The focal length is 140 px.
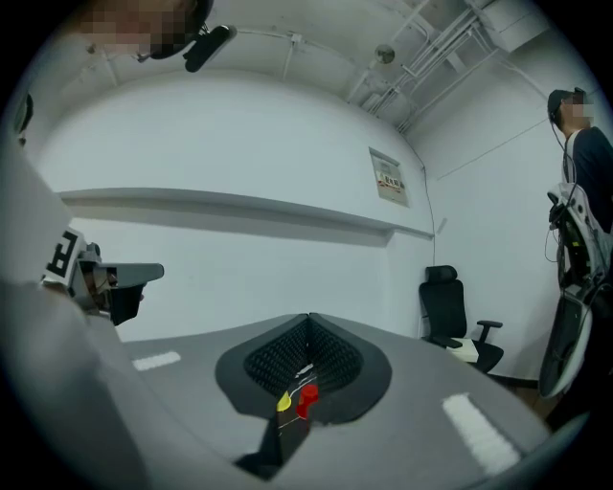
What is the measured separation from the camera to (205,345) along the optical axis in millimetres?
54

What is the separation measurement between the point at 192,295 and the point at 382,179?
1586 mm

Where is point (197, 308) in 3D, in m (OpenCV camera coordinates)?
(-0.576, 0.349, 0.605)

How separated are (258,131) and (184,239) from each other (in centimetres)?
78.7

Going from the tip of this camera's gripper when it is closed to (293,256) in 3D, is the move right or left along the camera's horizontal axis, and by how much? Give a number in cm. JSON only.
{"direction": "left", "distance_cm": 7.9}

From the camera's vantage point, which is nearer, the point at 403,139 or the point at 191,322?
the point at 191,322

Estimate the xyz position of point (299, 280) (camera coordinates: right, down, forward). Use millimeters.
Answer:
(-51, 229, 826)

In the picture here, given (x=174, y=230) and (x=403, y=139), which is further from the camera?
(x=403, y=139)

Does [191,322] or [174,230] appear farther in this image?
[174,230]

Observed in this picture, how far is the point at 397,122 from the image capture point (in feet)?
4.75

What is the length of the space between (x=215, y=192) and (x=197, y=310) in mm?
611

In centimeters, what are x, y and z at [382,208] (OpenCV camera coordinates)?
(54.6, -24.8, 97.3)

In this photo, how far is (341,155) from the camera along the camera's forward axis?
3.117 feet

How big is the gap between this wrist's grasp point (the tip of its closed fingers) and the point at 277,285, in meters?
0.72

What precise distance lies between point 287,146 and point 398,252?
3.626 feet

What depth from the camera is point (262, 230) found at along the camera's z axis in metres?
0.81

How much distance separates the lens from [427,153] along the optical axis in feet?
4.24

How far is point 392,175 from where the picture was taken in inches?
46.94

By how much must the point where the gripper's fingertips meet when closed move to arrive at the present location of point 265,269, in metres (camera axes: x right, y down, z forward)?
(-0.228, 0.100, 0.668)

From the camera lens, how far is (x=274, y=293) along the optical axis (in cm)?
76.2

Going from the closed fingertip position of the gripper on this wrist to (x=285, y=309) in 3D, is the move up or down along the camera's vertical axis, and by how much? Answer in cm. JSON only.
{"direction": "down", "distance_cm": 33.0}

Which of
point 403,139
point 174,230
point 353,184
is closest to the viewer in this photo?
point 174,230

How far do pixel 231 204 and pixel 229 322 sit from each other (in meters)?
0.65

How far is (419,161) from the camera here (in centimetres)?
141.0

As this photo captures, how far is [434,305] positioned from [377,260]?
66.0cm

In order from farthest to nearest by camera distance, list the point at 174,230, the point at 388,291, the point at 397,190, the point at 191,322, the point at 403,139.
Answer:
1. the point at 403,139
2. the point at 397,190
3. the point at 388,291
4. the point at 174,230
5. the point at 191,322

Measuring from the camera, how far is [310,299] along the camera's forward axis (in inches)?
32.48
